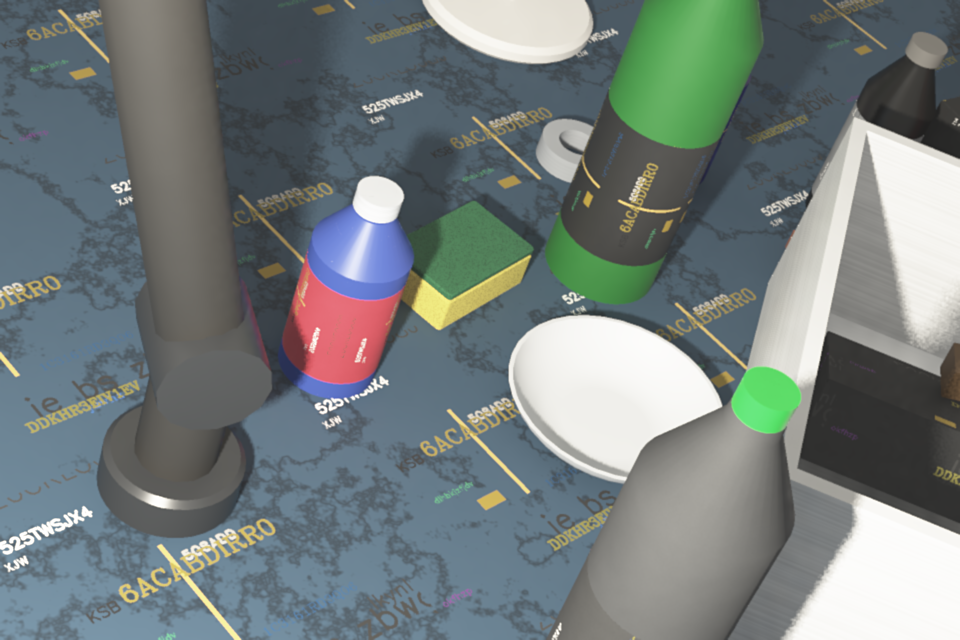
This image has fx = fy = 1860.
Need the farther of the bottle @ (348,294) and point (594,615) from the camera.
the bottle @ (348,294)

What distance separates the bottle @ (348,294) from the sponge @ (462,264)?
0.16 metres

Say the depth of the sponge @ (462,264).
1.34 metres

